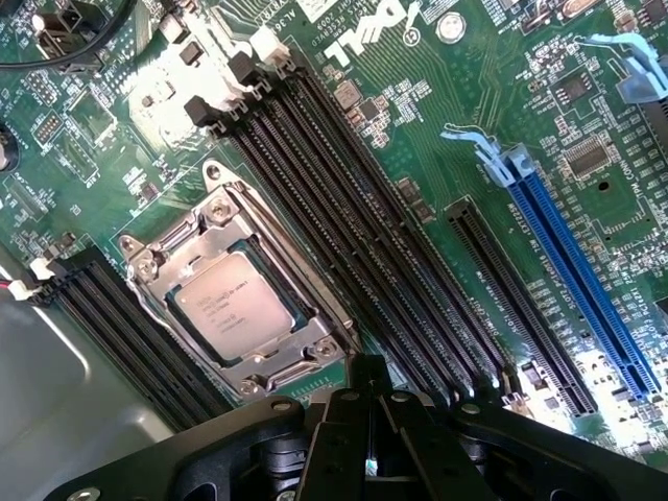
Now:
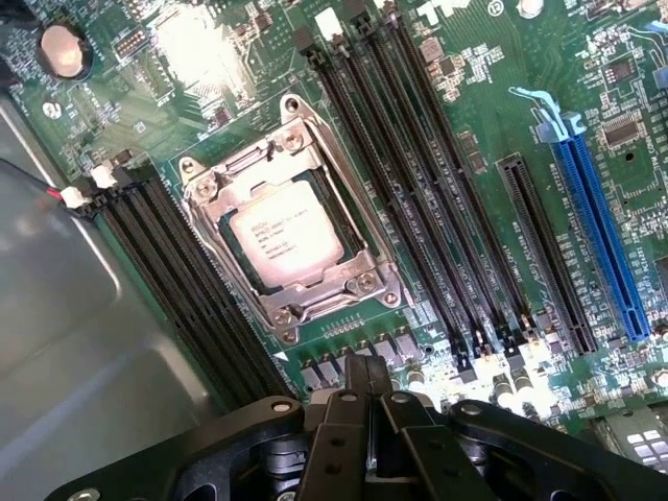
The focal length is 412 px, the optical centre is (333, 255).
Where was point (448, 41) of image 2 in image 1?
[365, 81]
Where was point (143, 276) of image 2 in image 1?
[109, 353]
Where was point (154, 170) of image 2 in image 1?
[99, 250]
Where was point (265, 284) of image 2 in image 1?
[223, 357]
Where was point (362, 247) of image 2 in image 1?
[313, 314]
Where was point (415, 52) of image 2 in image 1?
[327, 102]
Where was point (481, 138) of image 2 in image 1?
[423, 184]
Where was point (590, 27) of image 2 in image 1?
[527, 43]
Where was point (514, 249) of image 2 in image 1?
[483, 301]
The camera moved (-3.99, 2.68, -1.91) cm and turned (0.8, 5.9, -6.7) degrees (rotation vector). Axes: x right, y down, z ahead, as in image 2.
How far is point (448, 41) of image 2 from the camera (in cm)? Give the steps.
In image 1: (365, 81)
Lens distortion: small
Without the rotation = (365, 81) rotated by (-0.8, -5.9, 6.7) degrees = (342, 91)
Shift in x = 342 - 448 = -106 px
Pixels from centre = 342 - 333 = 9 px
Depth = (focal length * move right - pixels from centre * move ahead) / shift = (412 * (-3.99) - 9 * (-1.91)) / (-106) = (-1643.88 - (-17.19)) / (-106) = -1626.69 / (-106) = 15.3 cm
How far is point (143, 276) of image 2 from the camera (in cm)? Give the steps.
In image 1: (109, 353)
Lens distortion: small
Without the rotation = (109, 353) rotated by (-0.8, -5.9, 6.7) degrees = (39, 335)
Shift in x = 39 - 143 = -104 px
Pixels from centre = 39 - 333 = -294 px
Depth = (focal length * move right - pixels from centre * move ahead) / shift = (412 * (-3.99) - (-294) * (-1.91)) / (-104) = (-1643.88 - 561.54) / (-104) = -2205.42 / (-104) = 21.2 cm
